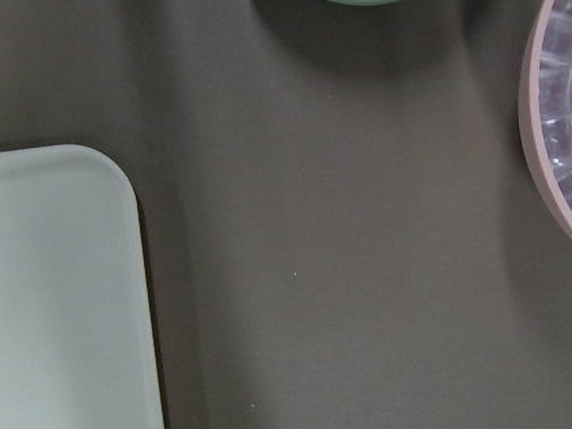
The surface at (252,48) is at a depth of 34 cm.
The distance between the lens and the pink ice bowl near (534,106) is 24 cm.
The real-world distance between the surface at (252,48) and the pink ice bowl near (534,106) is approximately 16 cm.
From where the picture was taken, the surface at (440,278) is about 34 cm away.
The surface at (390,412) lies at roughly 34 cm from the camera.
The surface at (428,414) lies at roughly 34 cm from the camera.
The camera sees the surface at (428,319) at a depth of 34 cm.
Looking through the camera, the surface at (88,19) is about 35 cm away.
